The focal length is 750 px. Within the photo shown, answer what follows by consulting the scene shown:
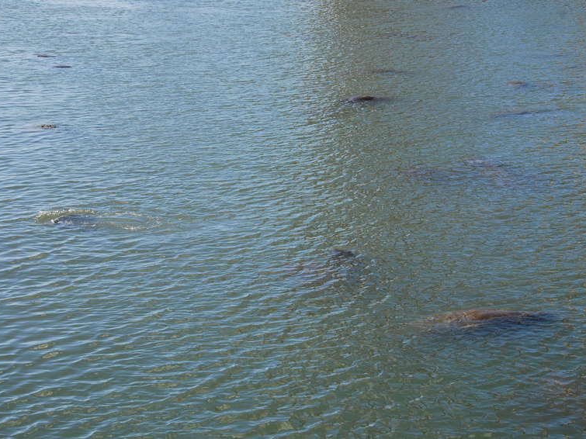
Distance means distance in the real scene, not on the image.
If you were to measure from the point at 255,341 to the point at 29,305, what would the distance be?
16.2 ft

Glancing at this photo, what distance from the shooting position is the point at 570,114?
2716 cm

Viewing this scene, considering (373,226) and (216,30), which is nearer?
(373,226)

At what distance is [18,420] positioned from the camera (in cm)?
1202

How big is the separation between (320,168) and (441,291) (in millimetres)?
8494

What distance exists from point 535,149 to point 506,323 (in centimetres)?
1124

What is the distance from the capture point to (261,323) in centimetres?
1483

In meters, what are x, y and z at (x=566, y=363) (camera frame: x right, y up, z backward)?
(4.80, -2.53, -13.10)

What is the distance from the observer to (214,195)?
21.3 metres

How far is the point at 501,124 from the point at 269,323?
1524cm

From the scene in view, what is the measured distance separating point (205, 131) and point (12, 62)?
14.6 m

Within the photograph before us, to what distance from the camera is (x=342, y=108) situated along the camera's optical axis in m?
29.4

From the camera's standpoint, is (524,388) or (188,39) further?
(188,39)

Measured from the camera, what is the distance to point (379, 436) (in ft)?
37.4

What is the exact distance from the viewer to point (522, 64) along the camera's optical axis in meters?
34.6

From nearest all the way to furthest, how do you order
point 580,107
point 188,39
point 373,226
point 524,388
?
point 524,388 < point 373,226 < point 580,107 < point 188,39

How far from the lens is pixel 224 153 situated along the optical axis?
2480 centimetres

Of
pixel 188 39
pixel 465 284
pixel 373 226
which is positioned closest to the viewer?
pixel 465 284

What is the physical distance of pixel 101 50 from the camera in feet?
128

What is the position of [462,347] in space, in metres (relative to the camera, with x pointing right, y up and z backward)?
(3.08, -2.33, -13.63)

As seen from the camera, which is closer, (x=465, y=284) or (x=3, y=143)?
(x=465, y=284)

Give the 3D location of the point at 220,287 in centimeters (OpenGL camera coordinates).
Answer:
(-156, -147, -1631)

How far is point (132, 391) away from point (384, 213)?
9467mm
